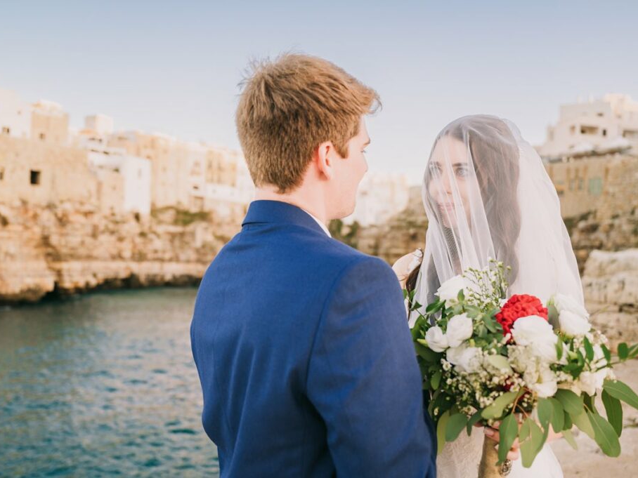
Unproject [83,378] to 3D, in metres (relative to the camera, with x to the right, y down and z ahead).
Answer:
(-8.75, 5.20, 18.48)

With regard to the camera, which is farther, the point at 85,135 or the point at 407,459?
the point at 85,135

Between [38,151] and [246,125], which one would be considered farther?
[38,151]

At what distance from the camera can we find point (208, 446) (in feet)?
40.7

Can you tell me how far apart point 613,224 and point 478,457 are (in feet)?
97.0

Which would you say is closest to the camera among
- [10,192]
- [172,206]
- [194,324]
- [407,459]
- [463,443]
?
[407,459]

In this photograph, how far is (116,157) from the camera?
1961 inches

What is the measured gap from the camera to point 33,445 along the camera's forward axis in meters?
11.9

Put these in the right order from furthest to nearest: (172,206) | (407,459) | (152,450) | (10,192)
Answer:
1. (172,206)
2. (10,192)
3. (152,450)
4. (407,459)

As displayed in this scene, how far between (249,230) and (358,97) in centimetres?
56

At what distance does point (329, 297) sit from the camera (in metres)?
1.32

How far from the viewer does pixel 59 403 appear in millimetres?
15358

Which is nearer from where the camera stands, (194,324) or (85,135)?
(194,324)

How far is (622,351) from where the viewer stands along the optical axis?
5.77ft

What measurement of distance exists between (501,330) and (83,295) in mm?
44206

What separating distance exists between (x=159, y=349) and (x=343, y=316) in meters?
25.1

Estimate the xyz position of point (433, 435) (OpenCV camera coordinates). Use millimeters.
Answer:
(378, 648, 1663)

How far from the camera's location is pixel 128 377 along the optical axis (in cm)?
1908

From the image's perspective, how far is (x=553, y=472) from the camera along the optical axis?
2563mm

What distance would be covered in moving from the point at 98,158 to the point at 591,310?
48398mm

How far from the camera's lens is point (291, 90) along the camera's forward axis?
153 centimetres

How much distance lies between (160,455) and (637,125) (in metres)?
51.2

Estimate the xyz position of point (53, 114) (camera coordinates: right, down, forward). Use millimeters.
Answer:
(-25015, -11798, 46753)
